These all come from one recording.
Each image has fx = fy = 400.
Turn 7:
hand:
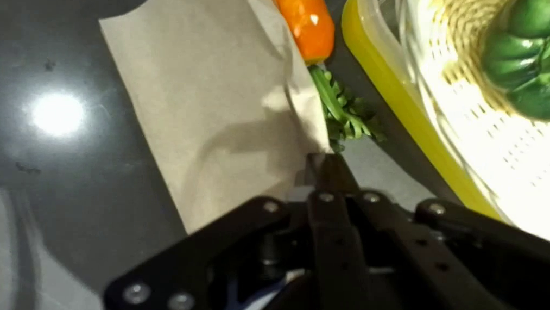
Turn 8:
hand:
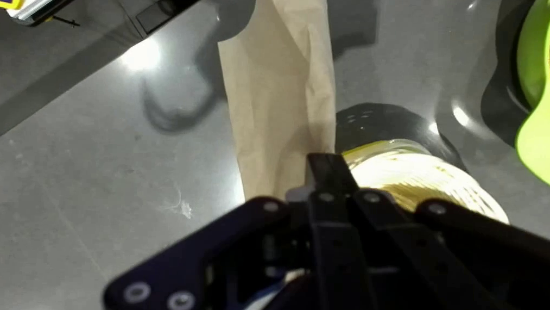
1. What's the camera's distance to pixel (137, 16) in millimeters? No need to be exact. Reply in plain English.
Around 1226 millimeters.
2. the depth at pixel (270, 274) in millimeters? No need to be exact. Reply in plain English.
I'd estimate 125 millimeters.
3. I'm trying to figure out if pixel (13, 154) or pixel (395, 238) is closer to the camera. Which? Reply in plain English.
Pixel (395, 238), by the look of it.
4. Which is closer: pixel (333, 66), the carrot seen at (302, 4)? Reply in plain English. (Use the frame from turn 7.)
The carrot seen at (302, 4) is closer.
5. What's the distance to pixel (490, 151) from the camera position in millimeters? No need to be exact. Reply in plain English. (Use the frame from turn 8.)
It's roughly 413 millimeters from the lens.
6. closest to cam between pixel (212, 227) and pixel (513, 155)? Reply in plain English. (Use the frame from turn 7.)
Pixel (212, 227), I think.
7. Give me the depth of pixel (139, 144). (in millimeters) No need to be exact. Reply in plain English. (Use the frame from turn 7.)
255 millimeters, roughly.
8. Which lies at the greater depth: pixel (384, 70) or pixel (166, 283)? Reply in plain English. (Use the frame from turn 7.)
Pixel (384, 70), by depth.
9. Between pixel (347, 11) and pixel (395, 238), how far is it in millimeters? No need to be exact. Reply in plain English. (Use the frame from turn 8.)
approx 331 millimeters
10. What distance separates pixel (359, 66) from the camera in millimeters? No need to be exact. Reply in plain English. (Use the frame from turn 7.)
It's roughly 268 millimeters from the lens.
